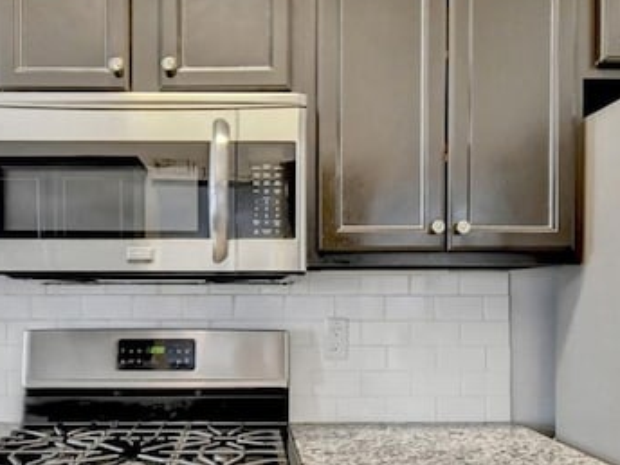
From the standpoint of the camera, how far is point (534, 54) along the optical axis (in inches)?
65.8

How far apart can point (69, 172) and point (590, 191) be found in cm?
127

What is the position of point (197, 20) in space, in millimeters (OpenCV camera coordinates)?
(-282, -521, 1608)

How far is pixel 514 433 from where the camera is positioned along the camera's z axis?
1811 mm

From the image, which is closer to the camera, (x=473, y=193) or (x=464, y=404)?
(x=473, y=193)

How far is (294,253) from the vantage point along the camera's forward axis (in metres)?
1.51

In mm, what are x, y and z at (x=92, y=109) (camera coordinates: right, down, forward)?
(-514, -290, 1502)

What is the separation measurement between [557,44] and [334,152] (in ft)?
2.03

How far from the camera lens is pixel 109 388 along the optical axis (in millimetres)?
1776

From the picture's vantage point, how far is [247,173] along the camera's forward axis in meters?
1.51

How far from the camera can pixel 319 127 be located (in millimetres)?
1606

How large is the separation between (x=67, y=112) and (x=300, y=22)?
61 cm

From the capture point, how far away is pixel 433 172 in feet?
5.33

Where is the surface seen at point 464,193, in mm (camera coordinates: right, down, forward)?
(378, -93, 1630)

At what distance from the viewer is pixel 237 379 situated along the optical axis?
181cm

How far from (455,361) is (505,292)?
254 millimetres

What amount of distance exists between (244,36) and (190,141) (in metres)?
0.31

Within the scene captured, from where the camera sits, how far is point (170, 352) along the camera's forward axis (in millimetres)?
1808

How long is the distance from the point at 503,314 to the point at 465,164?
0.56m

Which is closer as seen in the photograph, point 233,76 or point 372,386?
point 233,76
